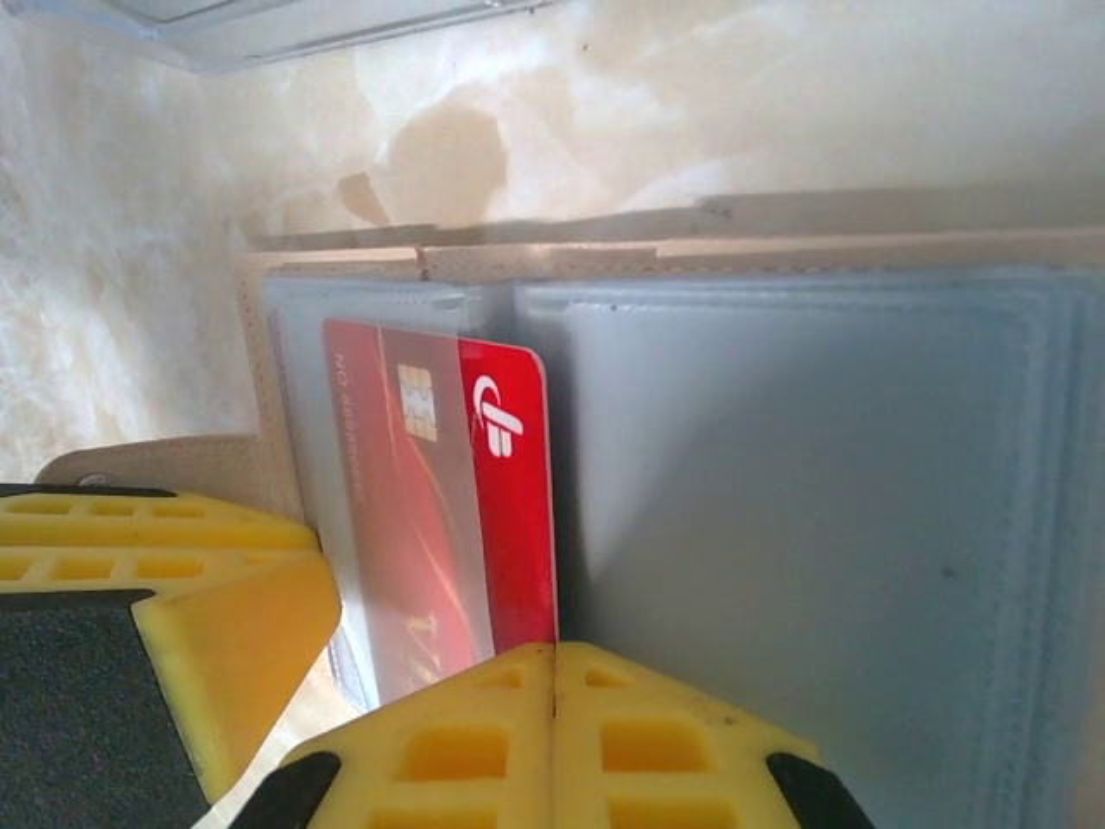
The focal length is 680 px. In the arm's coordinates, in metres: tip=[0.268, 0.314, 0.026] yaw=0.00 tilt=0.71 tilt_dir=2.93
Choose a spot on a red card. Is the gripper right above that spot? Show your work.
Red card: at (510, 501)
Spot straight below the gripper: (593, 649)
Error right in the image ≈ -0.010 m
Error up in the image ≈ 0.023 m
Image right, in the arm's axes = (cos(yaw), sin(yaw)) = (cos(0.00), sin(0.00)) = (1.000, 0.000)
Image up, in the arm's axes = (-sin(yaw), cos(yaw)) = (0.000, 1.000)
Move = error right * image right + error up * image up = -0.010 * (1.000, 0.000) + 0.023 * (0.000, 1.000) = (-0.010, 0.023) m
New position = tip + move = (0.268, 0.314) + (-0.010, 0.023) = (0.258, 0.337) m
Length of the move = sqrt((-0.010)^2 + 0.023^2) = 0.025 m
Lined up (within 0.02 m)? 0.025 >= 0.02, so no
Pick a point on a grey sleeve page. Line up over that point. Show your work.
Grey sleeve page: at (779, 518)
Spot straight below the gripper: (593, 649)
Error right in the image ≈ 0.025 m
Error up in the image ≈ 0.028 m
Image right, in the arm's axes = (cos(yaw), sin(yaw)) = (cos(0.00), sin(0.00)) = (1.000, 0.000)
Image up, in the arm's axes = (-sin(yaw), cos(yaw)) = (0.000, 1.000)
Move = error right * image right + error up * image up = 0.025 * (1.000, 0.000) + 0.028 * (0.000, 1.000) = (0.025, 0.028) m
New position = tip + move = (0.268, 0.314) + (0.025, 0.028) = (0.293, 0.342) m
Length of the move = sqrt(0.025^2 + 0.028^2) = 0.038 m
Lined up before moving (within 0.02 m)? 0.038 >= 0.02, so no
